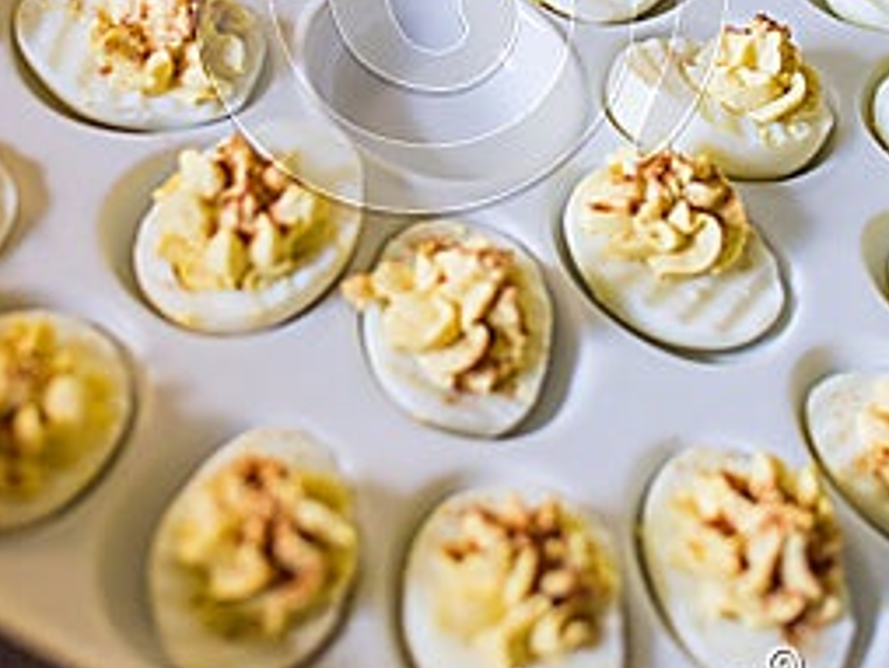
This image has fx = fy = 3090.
**Tell me how far into the scene the deviled egg half at (x=253, y=561) sits, measured from the camera. Use a full sentence.**
In this image, the depth of the deviled egg half at (x=253, y=561) is roughly 0.604 metres.

**Estimate how far from the lens the white egg white at (x=180, y=582) is. Use a full sentence.**
By my estimate, the white egg white at (x=180, y=582) is 0.611 metres from the camera.

